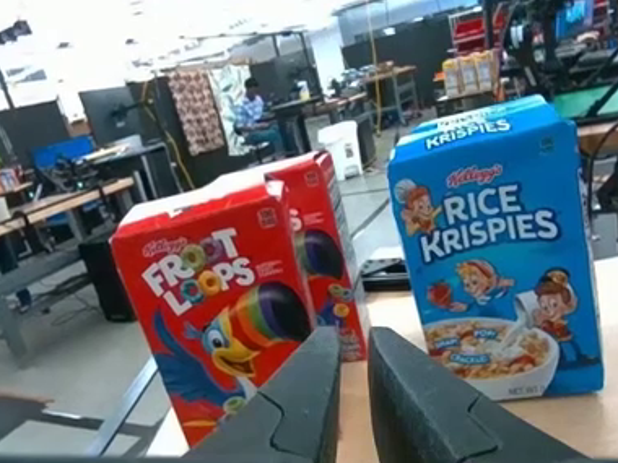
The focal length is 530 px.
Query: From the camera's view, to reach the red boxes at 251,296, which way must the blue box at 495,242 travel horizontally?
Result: left
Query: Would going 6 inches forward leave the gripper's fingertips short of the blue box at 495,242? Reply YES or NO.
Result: NO
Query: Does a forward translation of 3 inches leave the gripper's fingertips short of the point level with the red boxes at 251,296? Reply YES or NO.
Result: YES
